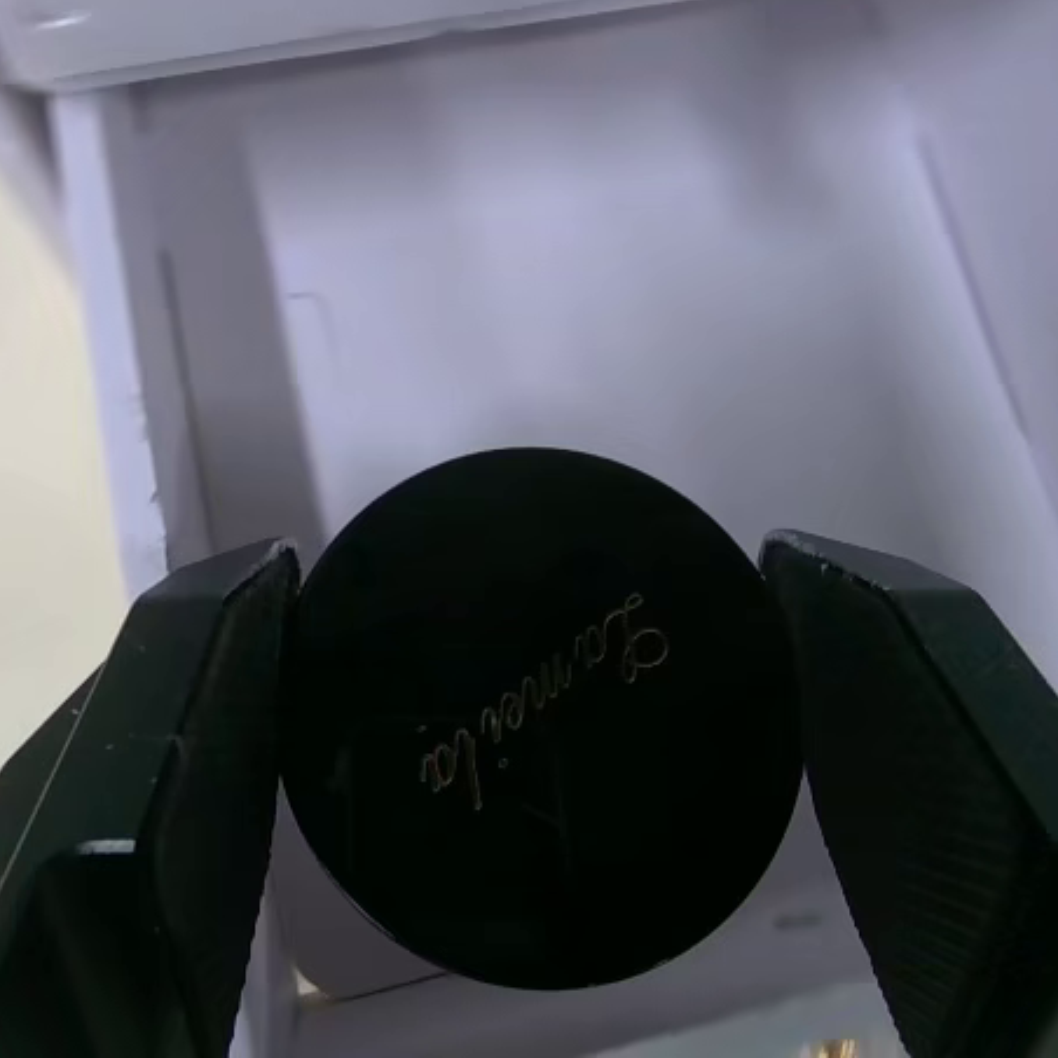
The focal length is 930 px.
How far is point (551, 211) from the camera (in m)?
0.15
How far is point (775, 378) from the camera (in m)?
0.15
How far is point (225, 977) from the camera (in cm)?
6.8
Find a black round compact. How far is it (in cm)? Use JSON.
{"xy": [544, 747], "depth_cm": 8.2}
